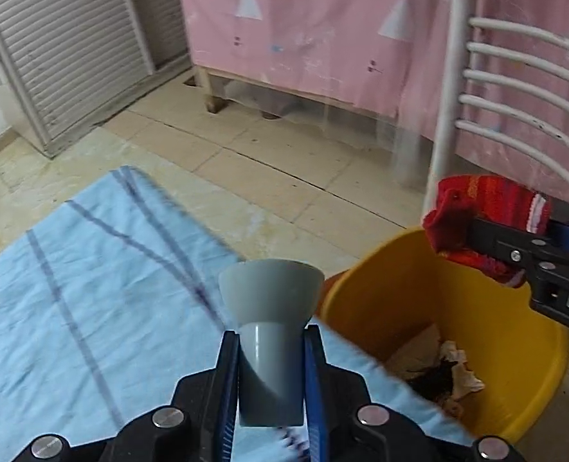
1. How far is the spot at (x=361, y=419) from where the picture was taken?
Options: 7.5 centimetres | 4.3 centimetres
7.5 centimetres
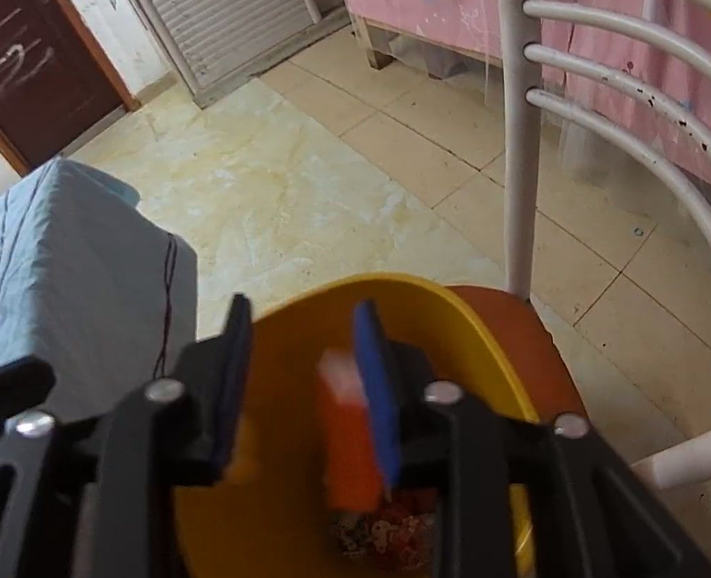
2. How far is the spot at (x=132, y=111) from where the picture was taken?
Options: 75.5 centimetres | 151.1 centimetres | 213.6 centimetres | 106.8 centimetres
213.6 centimetres
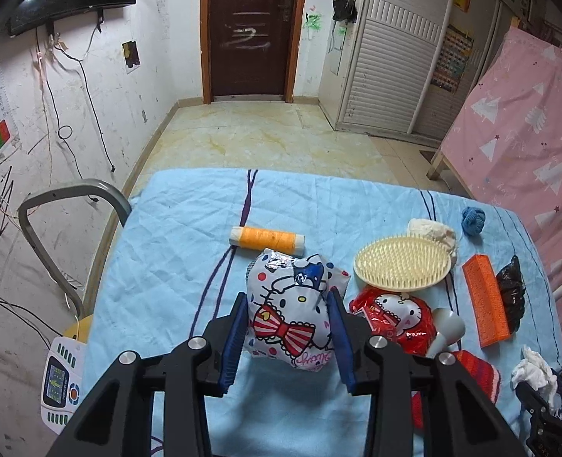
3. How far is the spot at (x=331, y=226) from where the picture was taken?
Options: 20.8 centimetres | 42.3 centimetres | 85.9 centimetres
20.8 centimetres
